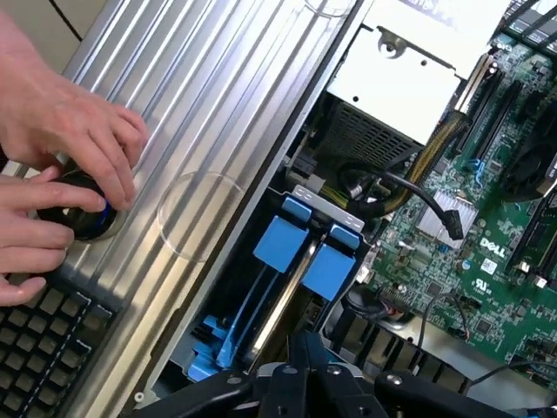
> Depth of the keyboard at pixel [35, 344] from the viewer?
31.2 cm
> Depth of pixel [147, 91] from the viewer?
36.3 cm
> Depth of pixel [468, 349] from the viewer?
33.9 cm
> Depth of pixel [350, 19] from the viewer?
18.6 cm
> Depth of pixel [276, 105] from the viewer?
36.5 cm
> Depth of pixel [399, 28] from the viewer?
18.9 cm
